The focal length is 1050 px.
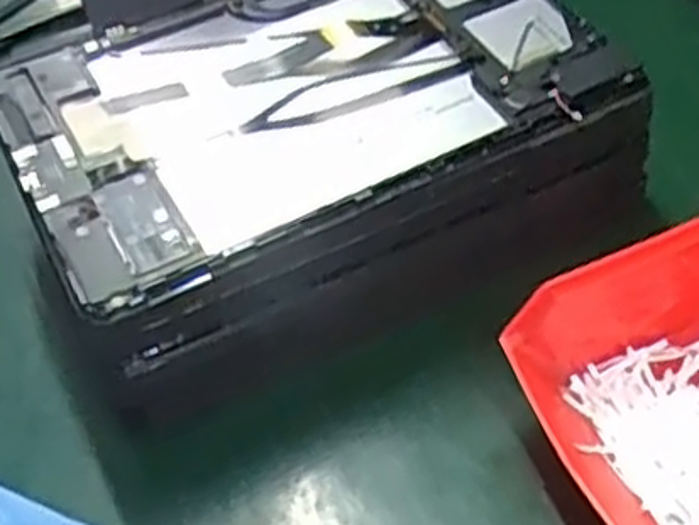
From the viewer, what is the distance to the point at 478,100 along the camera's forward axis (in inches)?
16.87

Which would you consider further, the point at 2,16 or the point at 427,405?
the point at 2,16

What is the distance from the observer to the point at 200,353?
1.313ft

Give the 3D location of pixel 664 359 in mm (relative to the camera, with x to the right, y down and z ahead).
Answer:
(129, 40, 424)

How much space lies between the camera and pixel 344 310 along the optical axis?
421mm

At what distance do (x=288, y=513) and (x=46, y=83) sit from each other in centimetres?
20.3

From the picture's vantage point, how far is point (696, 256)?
425 millimetres

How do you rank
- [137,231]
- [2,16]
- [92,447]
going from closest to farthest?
[137,231] → [92,447] → [2,16]

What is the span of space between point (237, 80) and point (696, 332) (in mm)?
219

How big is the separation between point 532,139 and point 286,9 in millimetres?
137

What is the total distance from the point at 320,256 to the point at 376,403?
0.079m

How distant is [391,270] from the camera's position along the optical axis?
41.9 centimetres

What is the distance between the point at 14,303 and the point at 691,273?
0.294m

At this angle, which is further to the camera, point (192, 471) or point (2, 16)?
point (2, 16)

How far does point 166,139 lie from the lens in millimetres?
424

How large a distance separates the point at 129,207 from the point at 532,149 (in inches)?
6.16

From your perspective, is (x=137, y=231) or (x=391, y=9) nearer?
(x=137, y=231)

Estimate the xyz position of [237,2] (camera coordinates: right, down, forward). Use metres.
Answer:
(-0.049, -0.114, 0.465)

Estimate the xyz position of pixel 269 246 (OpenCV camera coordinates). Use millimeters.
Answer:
(-29, -6, 387)

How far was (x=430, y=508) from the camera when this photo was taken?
0.400m

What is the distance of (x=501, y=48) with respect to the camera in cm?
43.8

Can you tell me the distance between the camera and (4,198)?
0.508 metres

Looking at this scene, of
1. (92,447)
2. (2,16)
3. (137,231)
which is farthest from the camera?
(2,16)
